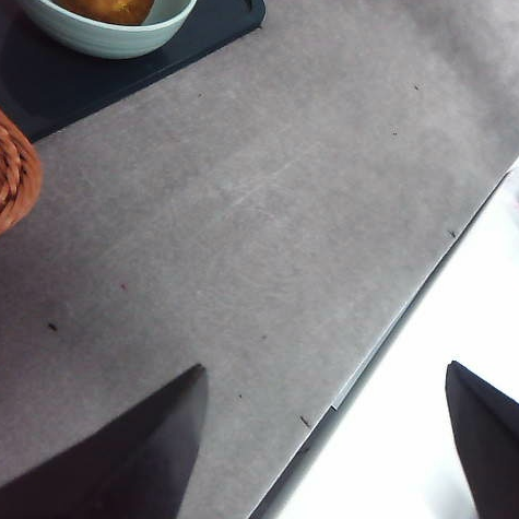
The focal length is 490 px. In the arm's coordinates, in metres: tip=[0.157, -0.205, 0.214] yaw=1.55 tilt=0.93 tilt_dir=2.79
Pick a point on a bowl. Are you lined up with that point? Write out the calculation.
Bowl: at (85, 35)
Going straight down, the gripper lands at: (191, 463)
Error right in the picture ≈ -0.105 m
Error up in the picture ≈ 0.232 m
Picture right, in the arm's axes = (cos(yaw), sin(yaw)) = (cos(1.55), sin(1.55)) = (0.021, 1.000)
Picture up, in the arm's axes = (-sin(yaw), cos(yaw)) = (-1.000, 0.021)
Move = error right * picture right + error up * picture up = -0.105 * (0.021, 1.000) + 0.232 * (-1.000, 0.021) = (-0.234, -0.100) m
New position = tip + move = (0.157, -0.205) + (-0.234, -0.100) = (-0.077, -0.305) m
Length of the move = sqrt((-0.234)^2 + (-0.100)^2) = 0.254 m
Lined up (within 0.02 m)? 0.254 >= 0.02, so no
